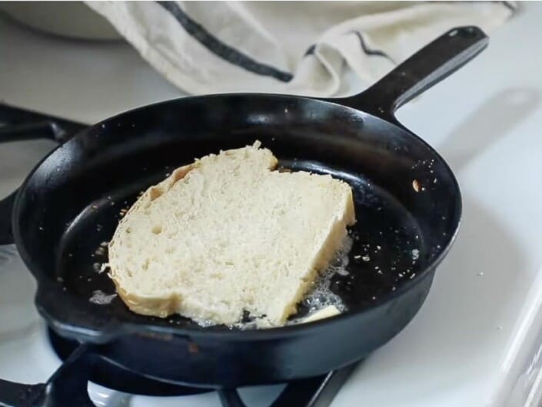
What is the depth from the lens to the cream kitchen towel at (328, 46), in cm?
67.0
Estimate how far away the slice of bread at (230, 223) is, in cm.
46.6
